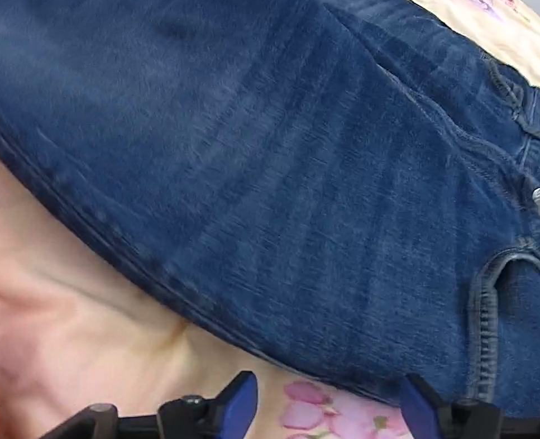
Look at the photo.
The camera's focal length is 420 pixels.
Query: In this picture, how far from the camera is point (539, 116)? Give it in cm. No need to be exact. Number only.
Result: 36
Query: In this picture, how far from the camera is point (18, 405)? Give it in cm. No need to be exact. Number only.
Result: 13
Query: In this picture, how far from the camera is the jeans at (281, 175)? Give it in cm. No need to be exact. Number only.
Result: 21
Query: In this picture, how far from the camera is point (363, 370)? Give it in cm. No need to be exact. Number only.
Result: 16
